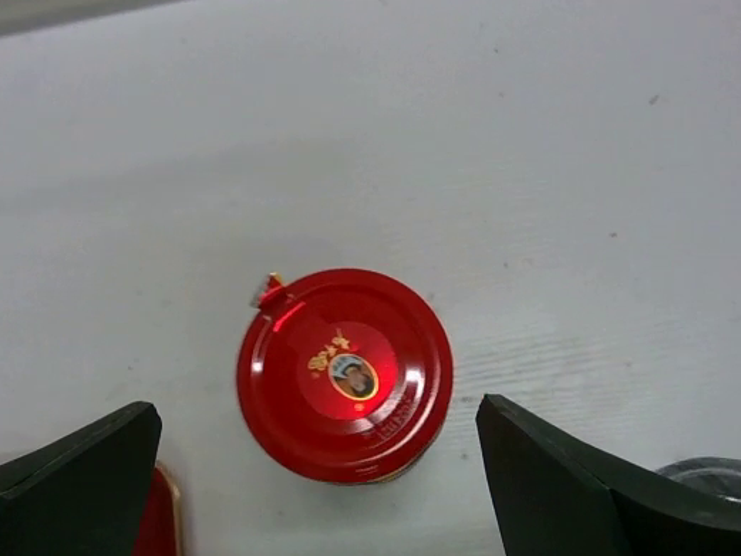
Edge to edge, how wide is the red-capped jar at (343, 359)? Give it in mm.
64
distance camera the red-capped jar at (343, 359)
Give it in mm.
167
